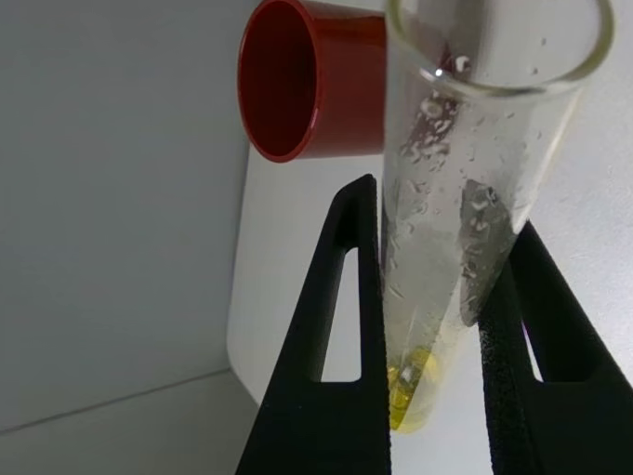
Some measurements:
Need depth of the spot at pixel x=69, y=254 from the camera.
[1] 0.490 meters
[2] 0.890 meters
1
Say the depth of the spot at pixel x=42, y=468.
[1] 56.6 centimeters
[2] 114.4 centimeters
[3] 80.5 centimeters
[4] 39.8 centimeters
1
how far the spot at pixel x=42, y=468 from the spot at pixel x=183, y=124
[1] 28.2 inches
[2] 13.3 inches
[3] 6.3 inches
2
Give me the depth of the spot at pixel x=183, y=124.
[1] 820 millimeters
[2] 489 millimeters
2
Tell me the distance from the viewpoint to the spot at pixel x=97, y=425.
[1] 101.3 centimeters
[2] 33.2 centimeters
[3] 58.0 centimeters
3
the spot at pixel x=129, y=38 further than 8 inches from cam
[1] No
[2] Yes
2
